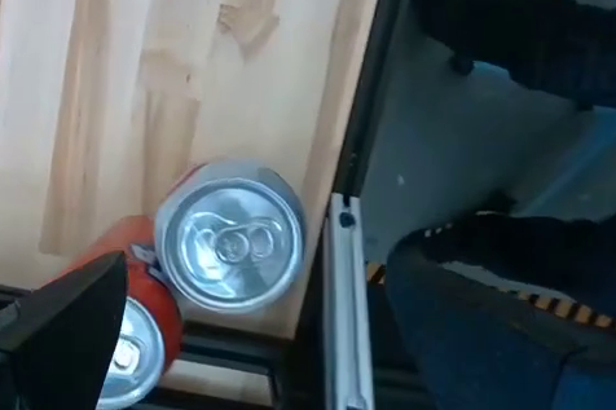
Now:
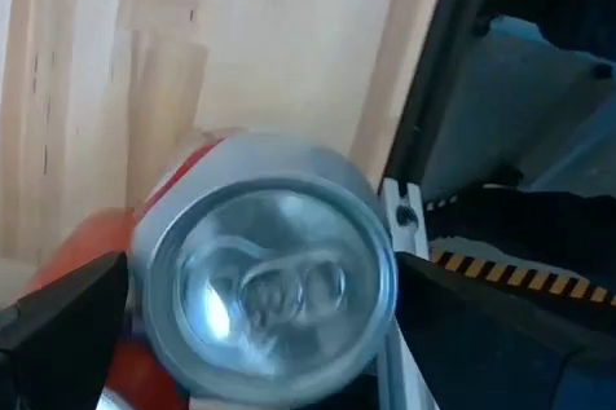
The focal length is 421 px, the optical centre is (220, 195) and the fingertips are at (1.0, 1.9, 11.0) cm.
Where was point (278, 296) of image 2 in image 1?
[236, 248]
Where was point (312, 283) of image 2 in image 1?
[255, 241]
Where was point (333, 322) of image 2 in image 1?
[268, 264]
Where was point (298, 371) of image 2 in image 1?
[249, 295]
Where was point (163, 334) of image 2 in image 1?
[171, 270]
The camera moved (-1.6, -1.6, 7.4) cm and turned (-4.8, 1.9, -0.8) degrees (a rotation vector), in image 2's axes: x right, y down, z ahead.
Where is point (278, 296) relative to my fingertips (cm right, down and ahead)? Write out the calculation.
In image 1: (236, 248)
Lens distortion: small
With the camera's turn undone = (236, 248) rotated by (4.8, -1.9, 0.8) degrees = (221, 213)
Disparity in y = 213 - 296 = -83 px
Pixels from centre = 213 - 195 = 18 px
Depth = (focal length · move down - pixels from centre · move ahead) / disparity = (421 · (-1.6) - 18 · 7.4) / (-83) = (-673.6 - 133.2) / (-83) = -806.8 / (-83) = 9.7 cm
Right of the camera = (x - centre x) · depth / focal length = (278 - 220) · 9.7 / 421 = 1.3 cm
Down from the camera = (y - centre y) · depth / focal length = (296 - 195) · 9.7 / 421 = 2.3 cm
From the fingertips = (right, down, depth) - fingertips = (1.3, 2.3, 9.7) - (1.0, 1.9, 11.0) = (0.3, 0.4, -1.3) cm
Between the fingers? yes
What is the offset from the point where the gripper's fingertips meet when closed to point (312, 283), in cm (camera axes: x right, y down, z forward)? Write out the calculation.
In image 1: (255, 241)
Lens distortion: small
With the camera's turn undone = (255, 241) rotated by (4.8, -1.9, 0.8) degrees = (240, 206)
Disparity in y = 206 - 283 = -77 px
Pixels from centre = 206 - 195 = 11 px
Depth = (focal length · move down - pixels from centre · move ahead) / disparity = (421 · (-1.6) - 11 · 7.4) / (-77) = (-673.6 - 81.4) / (-77) = -755 / (-77) = 9.8 cm
Right of the camera = (x - centre x) · depth / focal length = (312 - 220) · 9.8 / 421 = 2.1 cm
Down from the camera = (y - centre y) · depth / focal length = (283 - 195) · 9.8 / 421 = 2.0 cm
From the fingertips = (right, down, depth) - fingertips = (2.1, 2.0, 9.8) - (1.0, 1.9, 11.0) = (1.1, 0.1, -1.2) cm
Between the fingers? yes
